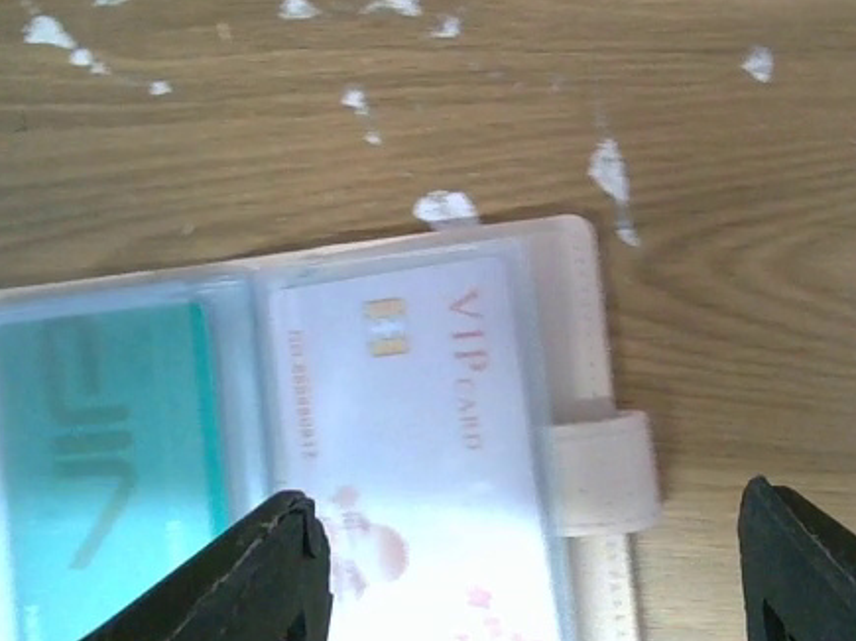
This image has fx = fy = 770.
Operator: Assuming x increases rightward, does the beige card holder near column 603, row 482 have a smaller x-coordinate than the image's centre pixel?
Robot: no
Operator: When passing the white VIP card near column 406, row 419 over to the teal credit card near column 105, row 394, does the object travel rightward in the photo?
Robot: no
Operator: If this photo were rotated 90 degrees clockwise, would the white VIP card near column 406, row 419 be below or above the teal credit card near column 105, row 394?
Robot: below
